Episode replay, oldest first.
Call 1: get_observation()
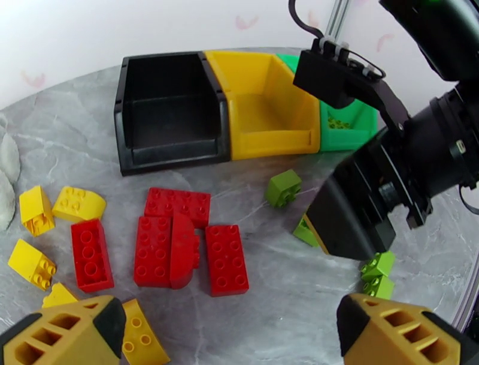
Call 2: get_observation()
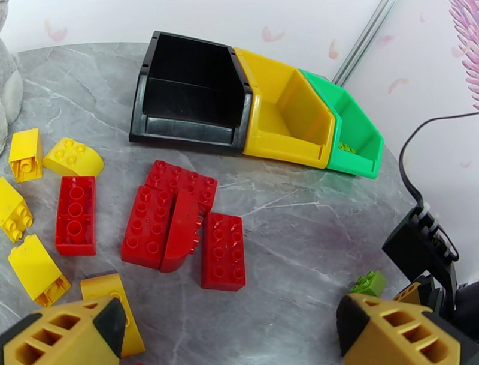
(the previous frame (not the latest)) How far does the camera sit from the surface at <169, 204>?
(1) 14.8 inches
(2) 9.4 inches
2
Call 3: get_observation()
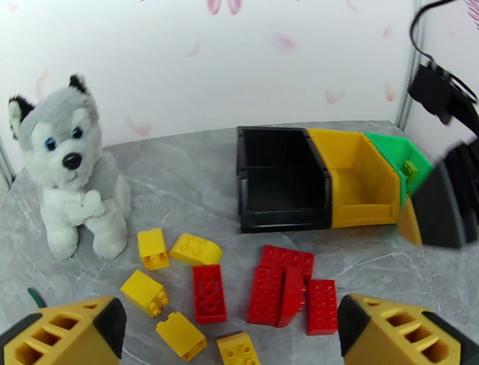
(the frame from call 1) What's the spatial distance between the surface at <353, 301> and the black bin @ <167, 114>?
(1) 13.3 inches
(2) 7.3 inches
1
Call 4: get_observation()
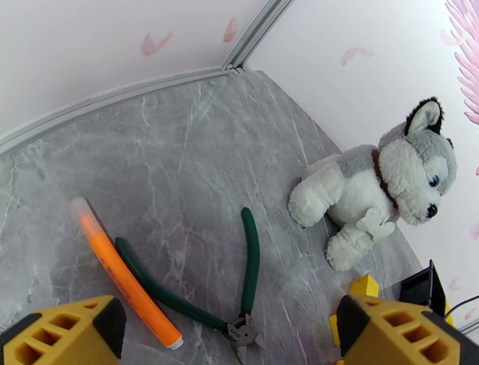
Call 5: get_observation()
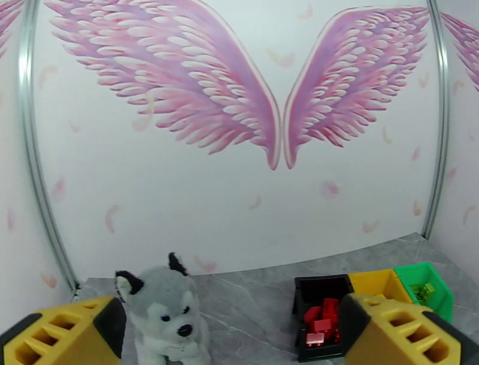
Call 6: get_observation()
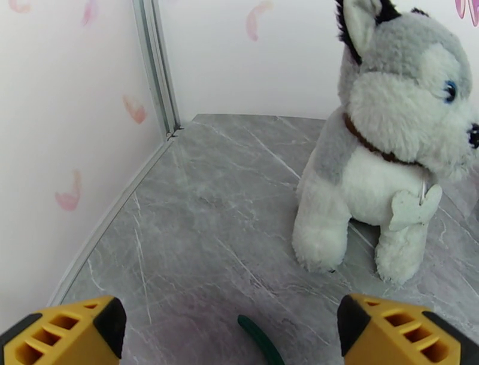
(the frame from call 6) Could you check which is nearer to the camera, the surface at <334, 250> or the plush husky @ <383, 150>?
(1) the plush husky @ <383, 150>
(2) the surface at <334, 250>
1
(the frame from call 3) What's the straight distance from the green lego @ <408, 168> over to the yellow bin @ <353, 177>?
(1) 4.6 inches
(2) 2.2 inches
1
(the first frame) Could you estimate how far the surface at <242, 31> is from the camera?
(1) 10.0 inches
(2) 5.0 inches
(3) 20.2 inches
3
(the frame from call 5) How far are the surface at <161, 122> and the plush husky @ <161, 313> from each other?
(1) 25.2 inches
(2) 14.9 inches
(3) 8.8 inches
2
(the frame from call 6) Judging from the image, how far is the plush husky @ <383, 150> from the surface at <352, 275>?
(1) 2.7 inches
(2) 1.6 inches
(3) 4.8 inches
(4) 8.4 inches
3
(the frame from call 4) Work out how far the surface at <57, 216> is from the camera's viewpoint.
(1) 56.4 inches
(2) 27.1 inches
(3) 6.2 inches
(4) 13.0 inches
3
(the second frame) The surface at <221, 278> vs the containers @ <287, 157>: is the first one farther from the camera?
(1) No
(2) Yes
1
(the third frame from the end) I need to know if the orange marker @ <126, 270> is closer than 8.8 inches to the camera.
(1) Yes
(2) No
1
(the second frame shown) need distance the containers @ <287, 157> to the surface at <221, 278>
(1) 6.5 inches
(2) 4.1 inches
1
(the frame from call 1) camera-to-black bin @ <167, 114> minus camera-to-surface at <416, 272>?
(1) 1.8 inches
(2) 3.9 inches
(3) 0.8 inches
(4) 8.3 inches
2
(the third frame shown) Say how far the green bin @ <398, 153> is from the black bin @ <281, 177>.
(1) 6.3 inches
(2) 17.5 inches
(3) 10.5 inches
3
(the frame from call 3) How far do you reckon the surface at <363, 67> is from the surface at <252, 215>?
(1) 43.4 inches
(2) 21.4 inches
2
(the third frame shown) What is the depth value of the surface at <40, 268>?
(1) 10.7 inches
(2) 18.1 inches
1
